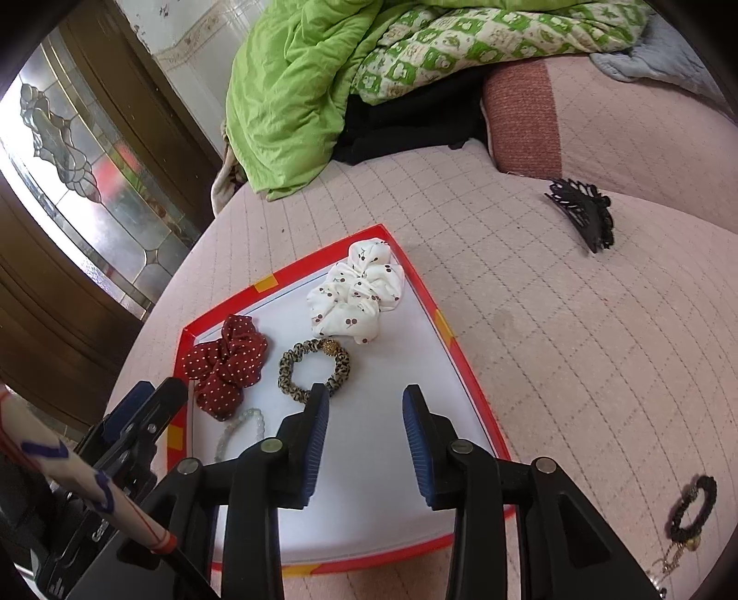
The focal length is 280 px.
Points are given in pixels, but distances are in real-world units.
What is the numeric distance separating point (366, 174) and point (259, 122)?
0.202 meters

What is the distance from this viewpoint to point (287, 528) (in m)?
0.158

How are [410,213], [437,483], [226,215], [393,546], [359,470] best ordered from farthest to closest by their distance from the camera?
[226,215]
[410,213]
[359,470]
[393,546]
[437,483]

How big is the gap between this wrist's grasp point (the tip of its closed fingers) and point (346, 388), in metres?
0.082

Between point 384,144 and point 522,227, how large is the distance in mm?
248

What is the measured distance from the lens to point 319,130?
0.371m

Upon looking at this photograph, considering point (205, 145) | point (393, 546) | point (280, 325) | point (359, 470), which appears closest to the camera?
point (393, 546)

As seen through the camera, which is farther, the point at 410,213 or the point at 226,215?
the point at 226,215

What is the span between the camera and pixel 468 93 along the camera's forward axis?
0.294m

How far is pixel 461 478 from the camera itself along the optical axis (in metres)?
0.067

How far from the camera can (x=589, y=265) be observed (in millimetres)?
198

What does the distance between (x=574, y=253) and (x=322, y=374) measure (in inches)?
10.11

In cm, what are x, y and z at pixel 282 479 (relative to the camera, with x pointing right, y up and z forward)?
(-2.3, -4.5, 6.8)

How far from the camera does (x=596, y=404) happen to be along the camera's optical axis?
0.464ft

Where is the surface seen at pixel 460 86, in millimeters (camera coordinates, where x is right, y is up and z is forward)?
(137, 332, 285)

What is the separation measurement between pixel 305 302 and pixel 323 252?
0.053 m

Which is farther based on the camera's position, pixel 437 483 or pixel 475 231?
pixel 475 231

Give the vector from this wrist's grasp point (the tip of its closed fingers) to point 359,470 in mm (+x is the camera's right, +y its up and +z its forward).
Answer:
(-4, -65, 42)

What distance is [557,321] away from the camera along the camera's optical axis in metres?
0.186

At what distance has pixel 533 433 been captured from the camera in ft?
0.498

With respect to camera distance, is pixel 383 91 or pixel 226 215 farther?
pixel 226 215

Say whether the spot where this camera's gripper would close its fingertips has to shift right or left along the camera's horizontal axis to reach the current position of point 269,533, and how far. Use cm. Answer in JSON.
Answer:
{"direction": "left", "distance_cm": 2.2}

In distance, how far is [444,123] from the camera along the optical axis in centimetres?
35.0

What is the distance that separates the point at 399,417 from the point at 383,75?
0.436m

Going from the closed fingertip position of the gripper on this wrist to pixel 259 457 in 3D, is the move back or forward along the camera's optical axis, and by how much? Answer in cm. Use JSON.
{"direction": "back", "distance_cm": 6.0}

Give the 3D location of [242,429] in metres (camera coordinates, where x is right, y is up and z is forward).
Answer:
(-0.103, -0.094, 0.214)

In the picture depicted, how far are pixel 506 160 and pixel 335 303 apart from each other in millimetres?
334
